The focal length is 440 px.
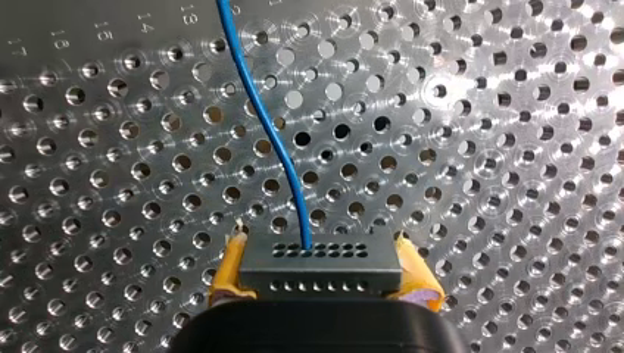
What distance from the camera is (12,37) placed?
0.201 meters

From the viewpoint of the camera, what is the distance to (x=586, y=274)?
24.1 centimetres

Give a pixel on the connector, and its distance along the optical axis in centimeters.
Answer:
[321, 271], 11.1 centimeters

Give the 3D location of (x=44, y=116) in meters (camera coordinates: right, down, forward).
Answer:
(-0.126, -0.034, 0.209)

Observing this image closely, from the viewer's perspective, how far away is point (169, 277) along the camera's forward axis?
8.95 inches

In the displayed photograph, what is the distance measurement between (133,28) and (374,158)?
0.420 ft

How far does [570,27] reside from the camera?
0.700ft

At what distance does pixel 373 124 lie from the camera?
218 mm

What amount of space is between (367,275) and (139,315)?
6.49 inches

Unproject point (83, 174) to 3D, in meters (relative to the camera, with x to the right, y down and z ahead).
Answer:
(-0.111, -0.007, 0.215)

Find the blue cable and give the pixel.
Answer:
(275, 140)

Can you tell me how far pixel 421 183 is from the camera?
0.736 feet

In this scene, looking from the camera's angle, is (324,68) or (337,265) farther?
(324,68)

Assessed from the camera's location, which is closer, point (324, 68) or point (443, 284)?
point (324, 68)

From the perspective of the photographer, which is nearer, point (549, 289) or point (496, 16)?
point (496, 16)

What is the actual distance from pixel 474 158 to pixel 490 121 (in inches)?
0.77

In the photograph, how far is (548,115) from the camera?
0.221m

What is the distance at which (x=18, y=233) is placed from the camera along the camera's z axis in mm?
219

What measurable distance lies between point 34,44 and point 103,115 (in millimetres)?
42
